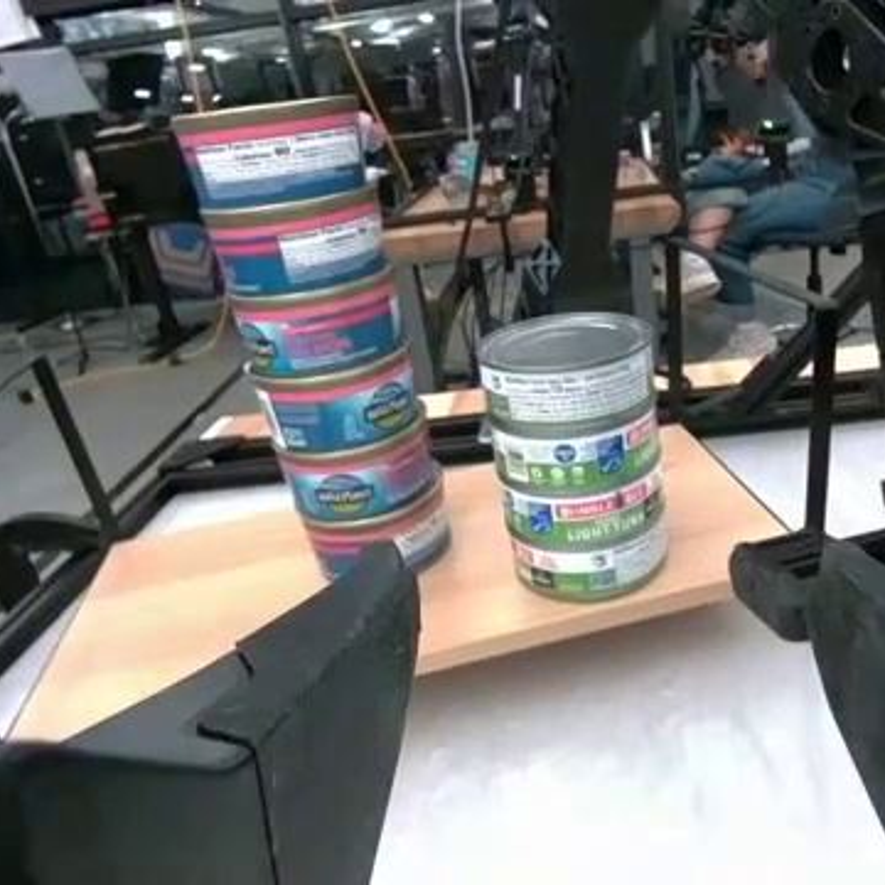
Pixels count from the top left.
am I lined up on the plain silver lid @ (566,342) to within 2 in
Yes.
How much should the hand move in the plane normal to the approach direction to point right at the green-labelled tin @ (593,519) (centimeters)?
1.5 cm to the right, then 10.5 cm down.
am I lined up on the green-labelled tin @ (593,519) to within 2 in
No.
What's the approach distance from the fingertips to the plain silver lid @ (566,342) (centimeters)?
27.3 cm.
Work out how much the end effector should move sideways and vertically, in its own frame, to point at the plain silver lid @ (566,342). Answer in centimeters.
0.2 cm to the right, then 2.5 cm down.
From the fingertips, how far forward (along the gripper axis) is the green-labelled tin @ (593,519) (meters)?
0.249 m.
